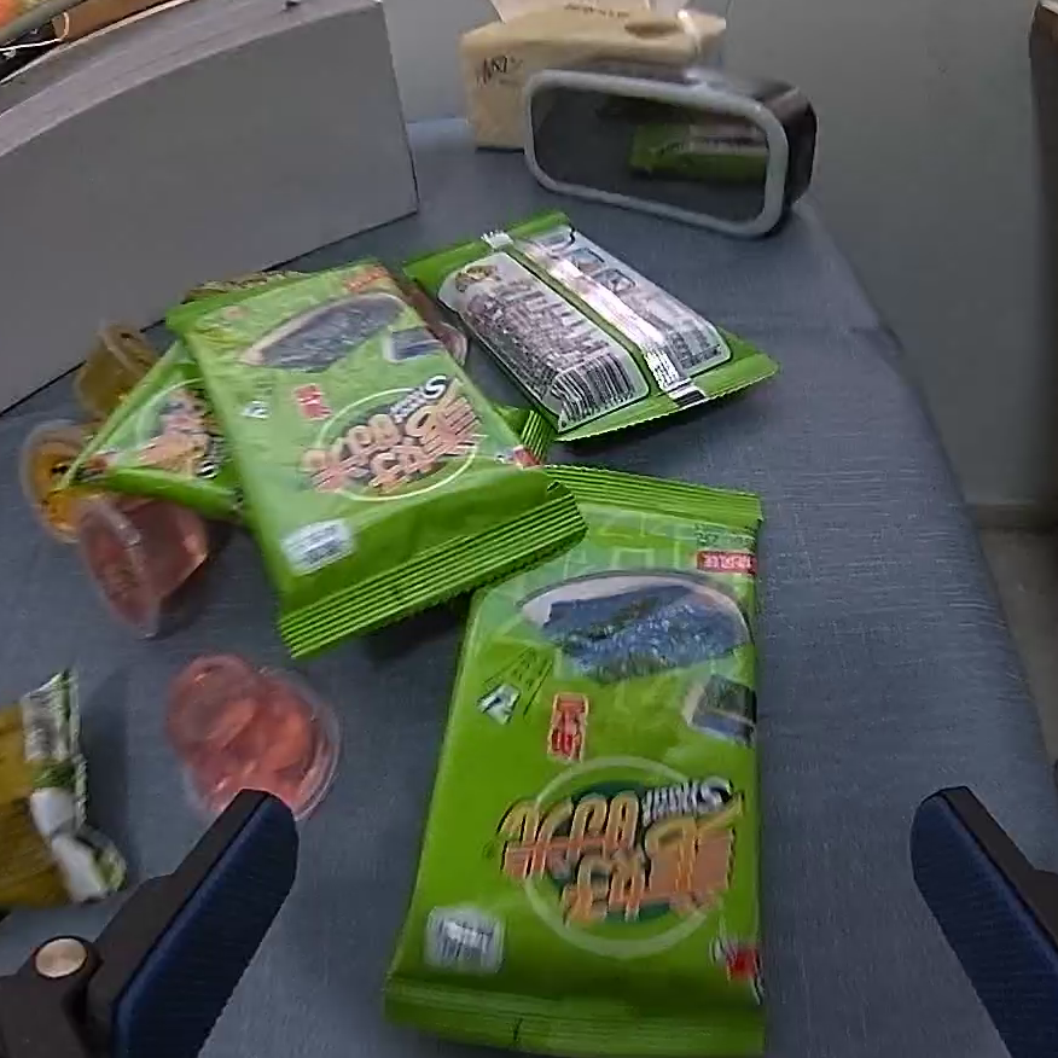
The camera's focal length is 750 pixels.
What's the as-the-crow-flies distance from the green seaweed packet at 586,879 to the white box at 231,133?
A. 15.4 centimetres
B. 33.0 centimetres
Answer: B
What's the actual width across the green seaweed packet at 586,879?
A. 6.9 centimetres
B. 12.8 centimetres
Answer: A
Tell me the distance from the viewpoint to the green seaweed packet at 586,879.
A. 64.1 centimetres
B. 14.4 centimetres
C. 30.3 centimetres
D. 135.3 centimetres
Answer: B
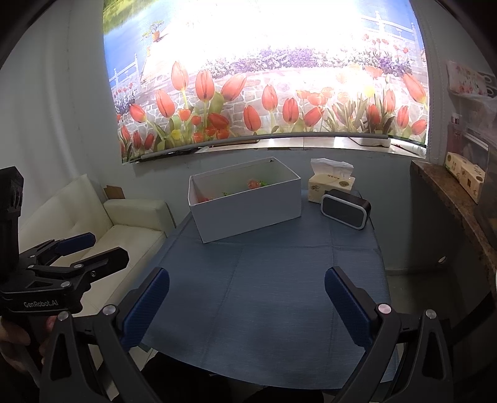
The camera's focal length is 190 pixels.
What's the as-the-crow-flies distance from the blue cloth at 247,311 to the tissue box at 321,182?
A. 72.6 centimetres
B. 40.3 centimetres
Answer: B
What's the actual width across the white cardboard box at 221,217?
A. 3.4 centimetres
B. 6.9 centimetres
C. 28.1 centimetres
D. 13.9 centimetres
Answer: C
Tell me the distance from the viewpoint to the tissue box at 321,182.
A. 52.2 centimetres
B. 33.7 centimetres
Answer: A
